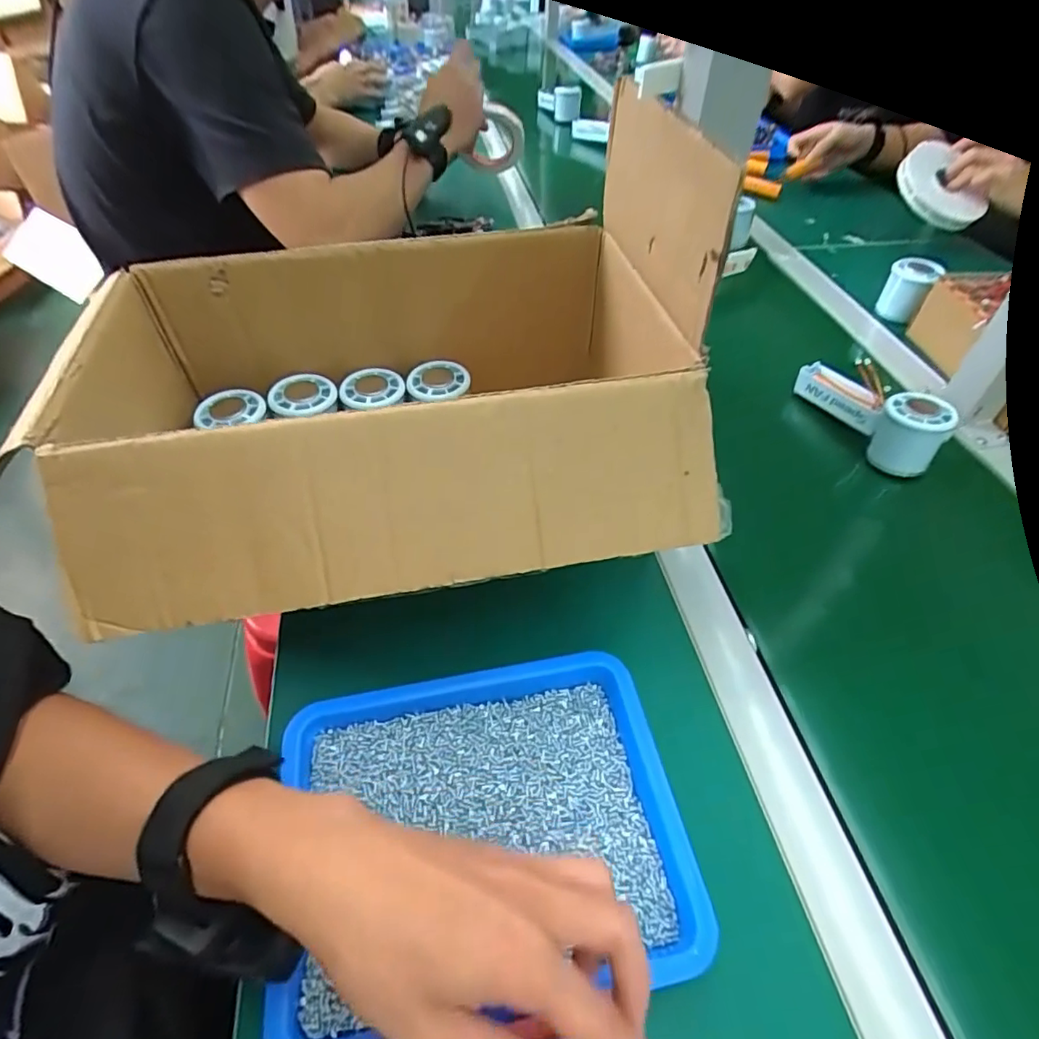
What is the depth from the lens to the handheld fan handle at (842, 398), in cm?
58.2
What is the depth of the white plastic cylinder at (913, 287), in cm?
71.0
